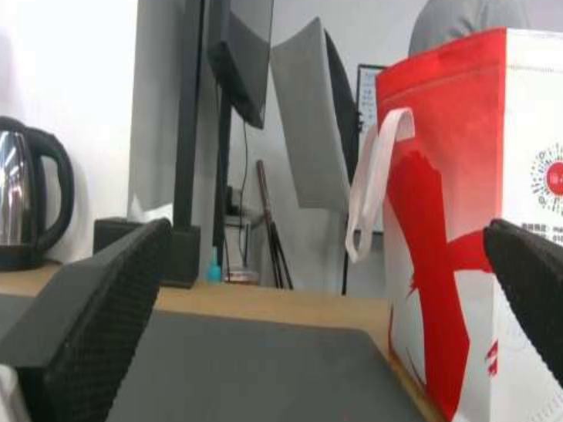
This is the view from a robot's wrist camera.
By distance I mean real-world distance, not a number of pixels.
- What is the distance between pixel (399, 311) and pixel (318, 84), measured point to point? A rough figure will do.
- approximately 1483 millimetres
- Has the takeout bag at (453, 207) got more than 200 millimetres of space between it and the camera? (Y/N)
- Y
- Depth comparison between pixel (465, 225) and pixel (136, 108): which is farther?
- pixel (136, 108)
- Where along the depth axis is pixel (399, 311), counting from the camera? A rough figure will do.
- approximately 433 millimetres
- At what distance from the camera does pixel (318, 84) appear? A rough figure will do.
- approximately 1812 millimetres
